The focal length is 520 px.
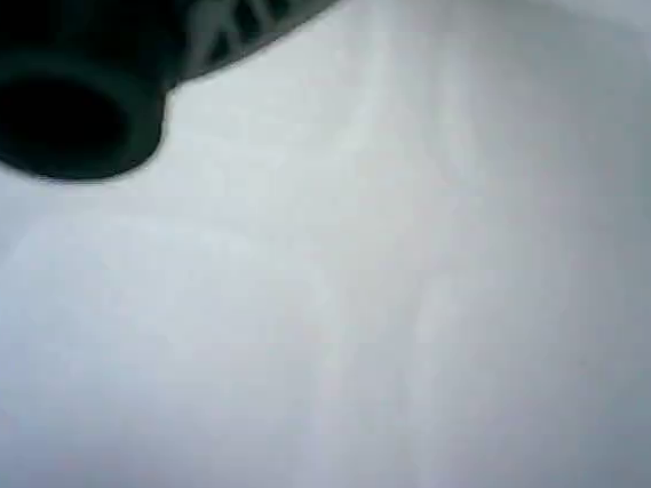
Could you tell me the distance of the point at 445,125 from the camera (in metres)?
0.189

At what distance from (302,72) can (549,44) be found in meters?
0.085

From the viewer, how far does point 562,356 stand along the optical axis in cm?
23.4

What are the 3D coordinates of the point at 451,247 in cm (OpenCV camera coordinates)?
(5.1, 0.1, 21.2)

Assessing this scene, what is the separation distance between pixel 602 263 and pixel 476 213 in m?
0.057

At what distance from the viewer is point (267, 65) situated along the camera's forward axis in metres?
0.182

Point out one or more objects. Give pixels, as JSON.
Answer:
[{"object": "sleeve", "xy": [66, 119]}]

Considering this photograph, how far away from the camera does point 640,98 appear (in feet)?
0.595

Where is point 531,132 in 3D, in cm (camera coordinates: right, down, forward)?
(7.5, -4.1, 18.9)

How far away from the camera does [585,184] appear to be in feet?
0.646

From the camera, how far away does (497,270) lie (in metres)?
0.216

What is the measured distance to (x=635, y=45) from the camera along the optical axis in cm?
17.3

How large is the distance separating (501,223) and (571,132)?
42 millimetres

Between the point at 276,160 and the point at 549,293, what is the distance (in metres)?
0.127

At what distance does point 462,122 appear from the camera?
188 millimetres
